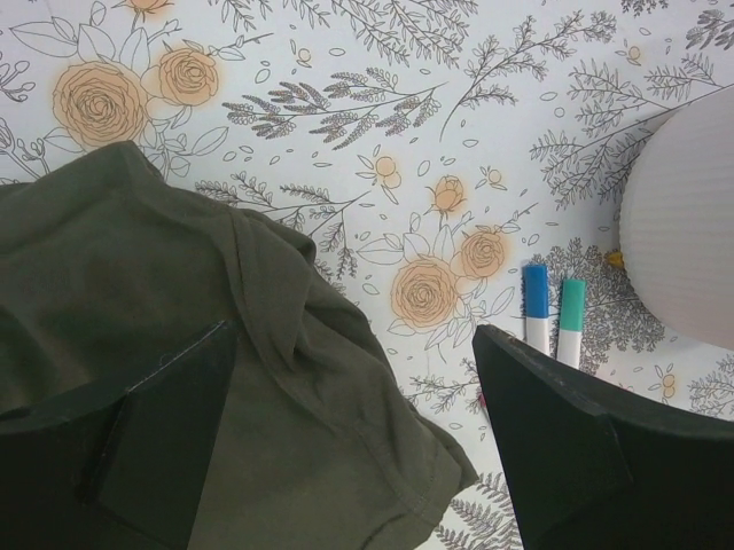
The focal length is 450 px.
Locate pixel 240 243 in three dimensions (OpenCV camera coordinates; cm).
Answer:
(-4.8, -1.5, 18.3)

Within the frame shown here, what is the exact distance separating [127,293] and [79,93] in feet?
0.31

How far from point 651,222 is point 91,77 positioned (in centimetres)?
27.9

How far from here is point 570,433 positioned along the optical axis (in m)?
0.08

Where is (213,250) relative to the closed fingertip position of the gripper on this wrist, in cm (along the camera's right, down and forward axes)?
(-5.7, -3.0, 3.4)

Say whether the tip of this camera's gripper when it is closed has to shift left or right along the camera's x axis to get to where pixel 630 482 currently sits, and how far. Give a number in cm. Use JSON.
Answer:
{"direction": "right", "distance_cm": 4.2}

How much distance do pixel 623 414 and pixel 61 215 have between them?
8.17 inches

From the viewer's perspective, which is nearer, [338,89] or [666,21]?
[338,89]

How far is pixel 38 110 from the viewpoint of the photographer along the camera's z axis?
0.20 meters

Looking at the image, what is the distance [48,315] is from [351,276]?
13.5cm

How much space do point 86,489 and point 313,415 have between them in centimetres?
15.0

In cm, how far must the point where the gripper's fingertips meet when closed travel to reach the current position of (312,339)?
4.9

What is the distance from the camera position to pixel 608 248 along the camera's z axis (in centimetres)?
27.4

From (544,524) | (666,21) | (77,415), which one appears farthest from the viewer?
(666,21)

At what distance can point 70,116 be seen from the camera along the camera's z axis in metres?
0.20

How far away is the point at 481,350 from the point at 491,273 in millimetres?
121

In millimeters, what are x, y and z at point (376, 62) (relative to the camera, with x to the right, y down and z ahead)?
(10, -111, 229)

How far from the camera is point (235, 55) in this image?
213 mm

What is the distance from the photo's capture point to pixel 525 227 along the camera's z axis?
0.26 metres

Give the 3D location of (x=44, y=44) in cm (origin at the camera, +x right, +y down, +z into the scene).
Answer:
(-13.7, -10.3, 19.4)

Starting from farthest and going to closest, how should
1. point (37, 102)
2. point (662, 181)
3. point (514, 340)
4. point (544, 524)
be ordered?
point (662, 181) → point (37, 102) → point (514, 340) → point (544, 524)

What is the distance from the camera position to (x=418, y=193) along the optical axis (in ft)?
0.79

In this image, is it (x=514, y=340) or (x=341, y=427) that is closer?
(x=514, y=340)

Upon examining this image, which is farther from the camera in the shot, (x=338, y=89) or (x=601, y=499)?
(x=338, y=89)

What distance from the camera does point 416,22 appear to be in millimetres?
231

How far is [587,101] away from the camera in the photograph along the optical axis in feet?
0.85

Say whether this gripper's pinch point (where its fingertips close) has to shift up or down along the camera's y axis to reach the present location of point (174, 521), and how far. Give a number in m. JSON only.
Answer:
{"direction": "down", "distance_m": 0.038}
